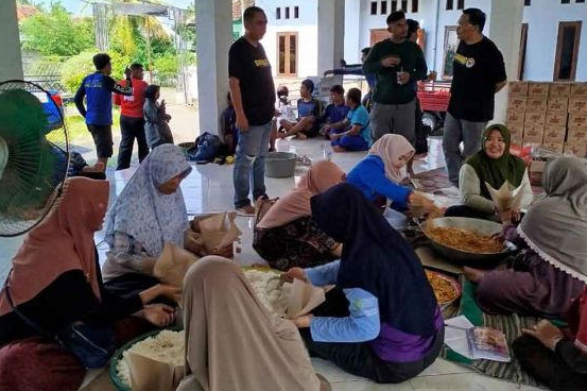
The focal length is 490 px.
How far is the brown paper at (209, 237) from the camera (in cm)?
265.4
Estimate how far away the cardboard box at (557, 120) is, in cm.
596.9
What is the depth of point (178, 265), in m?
2.244
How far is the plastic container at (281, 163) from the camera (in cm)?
499.6
